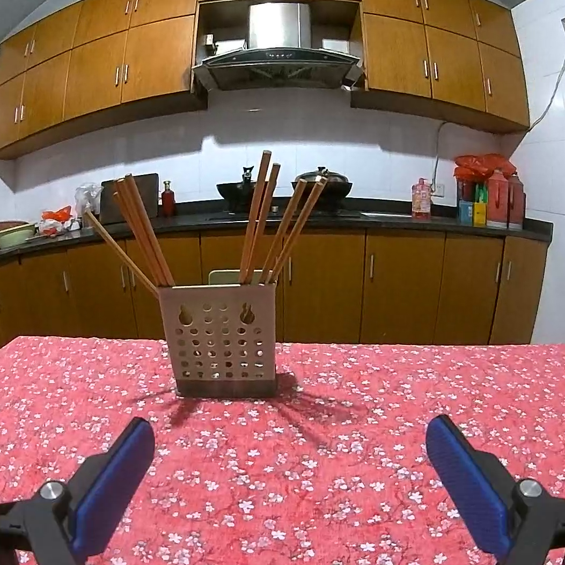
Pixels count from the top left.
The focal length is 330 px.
1. Quick check: the perforated utensil holder wider than 9 cm?
A) No B) Yes
B
2. Please tell me the depth of the chopstick at column 111, row 244 as seen from the camera.
A) 63.3 cm B) 31.7 cm C) 251.9 cm D) 126.3 cm
B
3. From the camera, how far is the small container at column 168, row 198?
A) 179.1 cm B) 383.0 cm C) 83.7 cm
A
4. what depth is the perforated utensil holder at
A) 92.8 cm B) 57.8 cm C) 36.0 cm D) 148.8 cm
C
5. Tell me the distance between the chopstick at column 111, row 244 and the small container at column 168, row 198.
A) 42.0 cm B) 171.9 cm C) 85.0 cm
B
